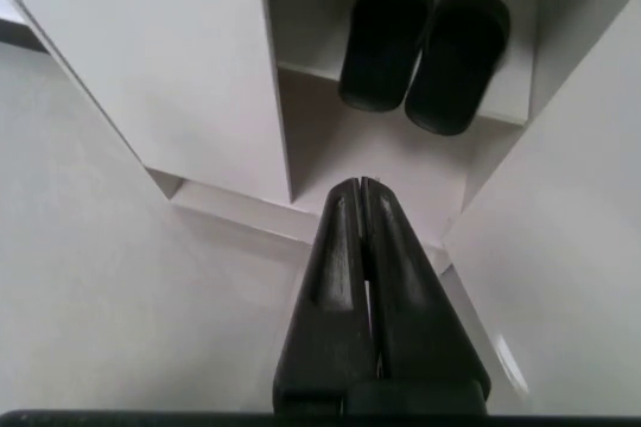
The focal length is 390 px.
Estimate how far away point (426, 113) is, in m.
0.447
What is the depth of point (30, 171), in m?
0.862
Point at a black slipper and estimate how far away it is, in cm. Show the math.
Location: (388, 21)
Opposite edges: (348, 46), (416, 58)
Apparent size = sqrt((416 - 348)^2 + (58 - 46)^2) = 69 px
True size: about 8.5 cm
Depth = focal length * true size / apparent size = 390 * 8.5 / 69 = 48.0 cm
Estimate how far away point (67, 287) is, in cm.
76.9
